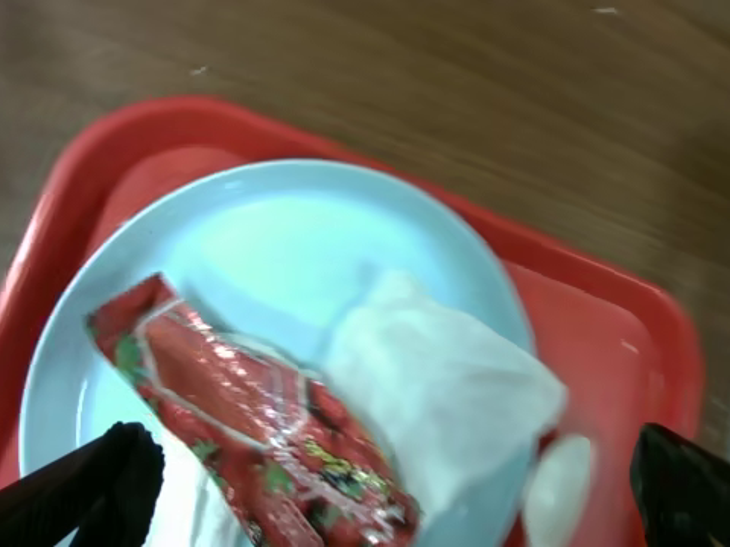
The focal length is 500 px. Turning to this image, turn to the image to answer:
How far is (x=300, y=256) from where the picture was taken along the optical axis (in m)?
0.194

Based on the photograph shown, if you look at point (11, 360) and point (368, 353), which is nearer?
point (11, 360)

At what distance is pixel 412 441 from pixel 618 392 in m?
0.114

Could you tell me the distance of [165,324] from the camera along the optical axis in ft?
0.524

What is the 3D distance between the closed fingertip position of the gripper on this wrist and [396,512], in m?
0.094

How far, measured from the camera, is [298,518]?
16.3 cm

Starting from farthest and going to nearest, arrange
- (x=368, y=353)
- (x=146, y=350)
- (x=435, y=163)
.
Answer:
1. (x=435, y=163)
2. (x=368, y=353)
3. (x=146, y=350)

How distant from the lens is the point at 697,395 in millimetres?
239

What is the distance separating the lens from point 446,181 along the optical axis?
225 mm

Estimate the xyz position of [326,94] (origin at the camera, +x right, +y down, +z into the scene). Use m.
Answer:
(-0.016, -0.076, 0.212)

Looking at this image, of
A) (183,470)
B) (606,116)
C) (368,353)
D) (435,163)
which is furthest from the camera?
(606,116)

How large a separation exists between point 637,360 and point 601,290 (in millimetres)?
44

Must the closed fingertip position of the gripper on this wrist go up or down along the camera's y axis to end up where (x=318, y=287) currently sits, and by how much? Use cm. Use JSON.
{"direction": "up", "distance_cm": 2.8}

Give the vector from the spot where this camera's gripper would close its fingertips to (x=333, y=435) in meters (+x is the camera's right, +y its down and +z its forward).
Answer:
(-0.016, 0.021, 0.074)

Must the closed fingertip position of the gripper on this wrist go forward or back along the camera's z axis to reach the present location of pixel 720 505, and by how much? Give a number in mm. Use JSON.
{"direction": "back", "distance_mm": 29}

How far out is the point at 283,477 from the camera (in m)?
0.162

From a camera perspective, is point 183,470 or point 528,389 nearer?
point 183,470

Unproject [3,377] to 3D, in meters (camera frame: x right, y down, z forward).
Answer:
(-0.116, 0.034, 0.165)

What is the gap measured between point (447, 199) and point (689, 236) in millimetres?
156

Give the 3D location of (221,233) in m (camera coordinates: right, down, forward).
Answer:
(-0.052, -0.015, 0.184)

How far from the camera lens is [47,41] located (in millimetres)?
184

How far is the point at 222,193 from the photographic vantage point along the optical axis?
0.178 metres

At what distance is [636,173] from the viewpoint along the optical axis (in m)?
0.257

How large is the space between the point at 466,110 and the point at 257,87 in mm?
95

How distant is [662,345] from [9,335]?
11.02 inches

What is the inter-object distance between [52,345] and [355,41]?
0.545ft

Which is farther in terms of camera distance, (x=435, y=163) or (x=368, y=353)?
(x=435, y=163)
